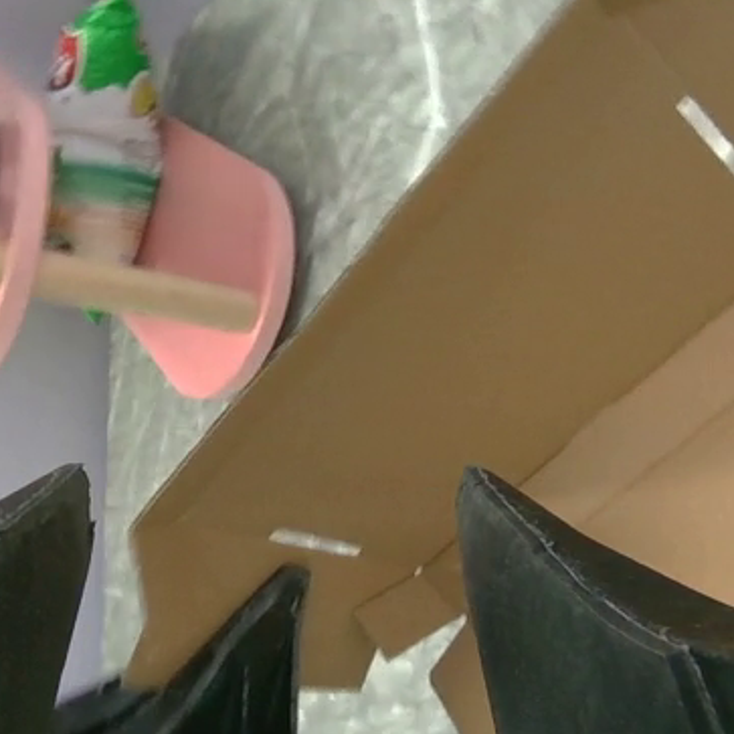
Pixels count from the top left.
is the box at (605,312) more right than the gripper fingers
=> Yes.
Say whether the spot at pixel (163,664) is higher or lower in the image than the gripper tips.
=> Lower.
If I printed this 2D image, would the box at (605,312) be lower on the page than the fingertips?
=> No.
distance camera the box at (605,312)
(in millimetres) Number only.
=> 269
